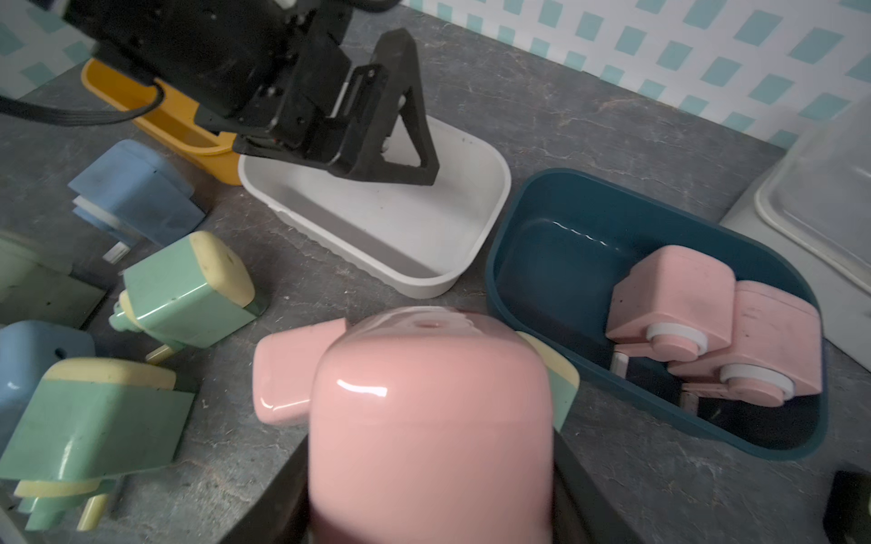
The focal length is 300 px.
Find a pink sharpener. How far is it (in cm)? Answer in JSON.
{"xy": [766, 369], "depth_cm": 20.4}
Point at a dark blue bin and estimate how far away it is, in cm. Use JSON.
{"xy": [579, 229], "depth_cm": 33.1}
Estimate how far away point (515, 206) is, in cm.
27.0
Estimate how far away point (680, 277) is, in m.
0.228
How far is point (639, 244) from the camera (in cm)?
31.2
